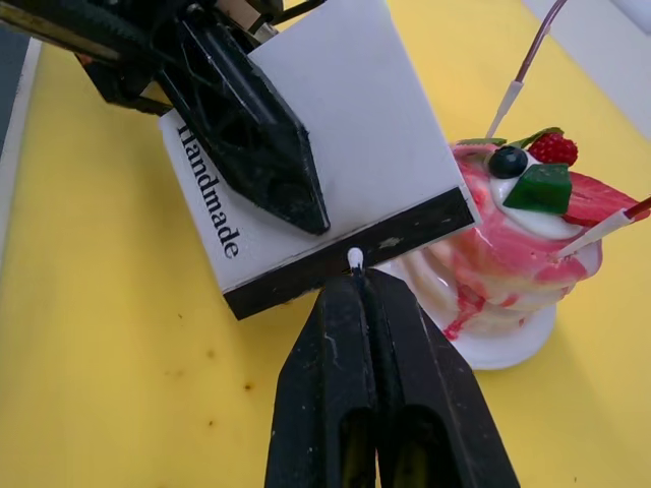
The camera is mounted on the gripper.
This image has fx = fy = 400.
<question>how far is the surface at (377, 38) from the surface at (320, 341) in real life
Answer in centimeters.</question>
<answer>9.1 cm</answer>
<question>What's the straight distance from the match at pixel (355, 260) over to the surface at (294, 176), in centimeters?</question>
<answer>3.1 cm</answer>
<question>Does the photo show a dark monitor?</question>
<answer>No</answer>
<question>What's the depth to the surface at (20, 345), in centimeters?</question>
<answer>16.4 cm</answer>
